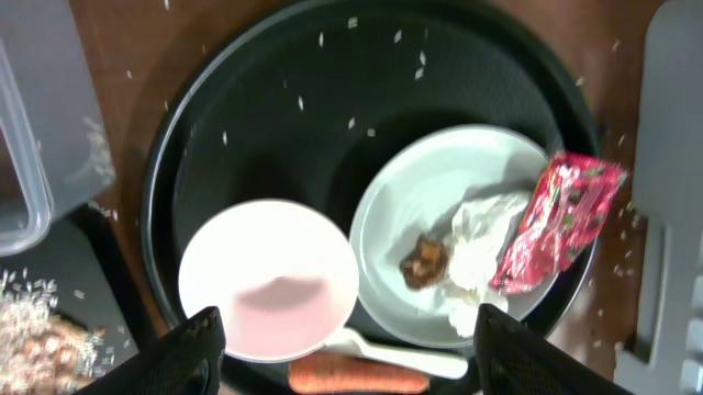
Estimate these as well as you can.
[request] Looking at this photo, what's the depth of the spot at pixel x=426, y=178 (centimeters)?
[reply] Looks like 28.6 centimeters.
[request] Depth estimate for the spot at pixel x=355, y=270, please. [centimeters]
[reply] Looks like 24.9 centimeters.
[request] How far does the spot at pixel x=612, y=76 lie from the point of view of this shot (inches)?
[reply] Its depth is about 11.5 inches.
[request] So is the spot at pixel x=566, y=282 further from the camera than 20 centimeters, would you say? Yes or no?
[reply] Yes.
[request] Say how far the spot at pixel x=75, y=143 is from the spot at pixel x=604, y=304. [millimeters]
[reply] About 478 millimeters, straight-line.
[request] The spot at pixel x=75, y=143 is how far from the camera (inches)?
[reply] Roughly 9.7 inches from the viewpoint.
